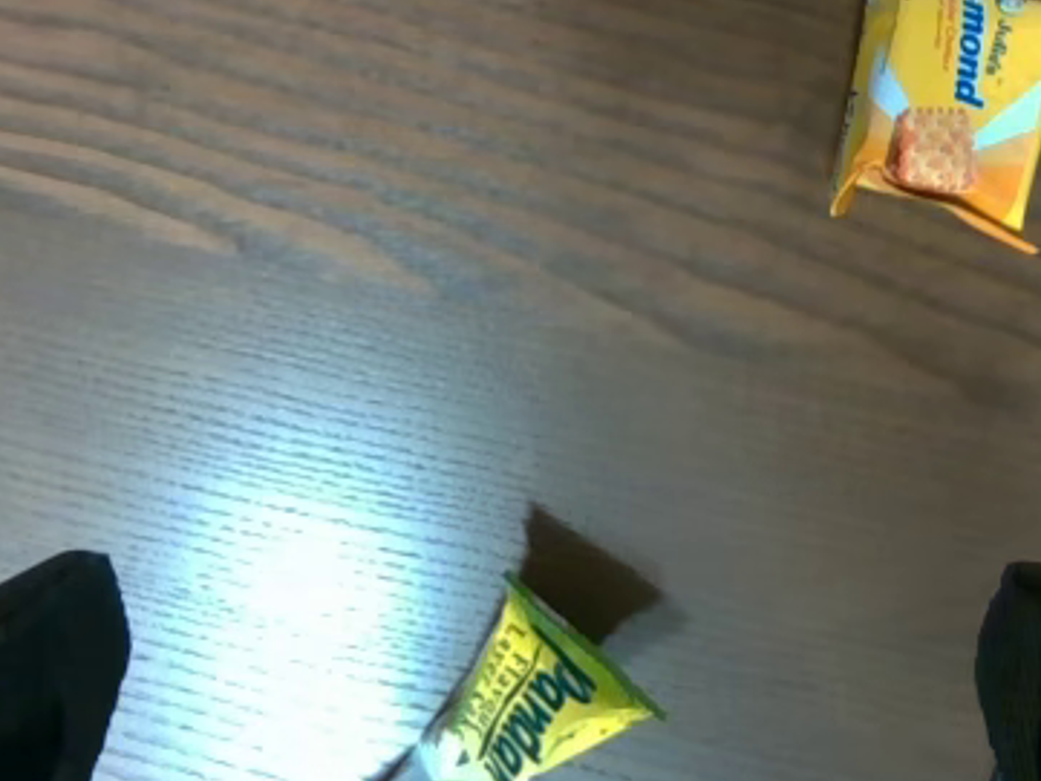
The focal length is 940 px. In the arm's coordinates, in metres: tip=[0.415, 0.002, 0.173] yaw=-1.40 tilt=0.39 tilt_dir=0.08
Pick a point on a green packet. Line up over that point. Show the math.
Green packet: pixel (543, 704)
Where the gripper would land: (519, 353)
Error right in the image ≈ 0.007 m
Error up in the image ≈ -0.090 m
Image right, in the arm's axes = (cos(yaw), sin(yaw)) = (cos(-1.40), sin(-1.40)) = (0.170, -0.985)
Image up, in the arm's axes = (-sin(yaw), cos(yaw)) = (0.985, 0.170)
Move = error right * image right + error up * image up = 0.007 * (0.170, -0.985) + (-0.090) * (0.985, 0.170) = (-0.087, -0.022) m
New position = tip + move = (0.415, 0.002) + (-0.087, -0.022) = (0.328, -0.020) m
Distance to move = sqrt((-0.087)^2 + (-0.022)^2) = 0.090 m
Lined up already (within 0.02 m)? 0.090 >= 0.02, so no
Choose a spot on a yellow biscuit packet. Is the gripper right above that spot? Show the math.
Yellow biscuit packet: pixel (964, 44)
Where the gripper would land: (519, 353)
Error right in the image ≈ 0.115 m
Error up in the image ≈ 0.086 m
Image right, in the arm's axes = (cos(yaw), sin(yaw)) = (cos(-1.40), sin(-1.40)) = (0.170, -0.985)
Image up, in the arm's axes = (-sin(yaw), cos(yaw)) = (0.985, 0.170)
Move = error right * image right + error up * image up = 0.115 * (0.170, -0.985) + 0.086 * (0.985, 0.170) = (0.104, -0.099) m
New position = tip + move = (0.415, 0.002) + (0.104, -0.099) = (0.519, -0.097) m
Distance to move = sqrt(0.104^2 + (-0.099)^2) = 0.144 m
Lined up (within 0.02 m)? 0.144 >= 0.02, so no
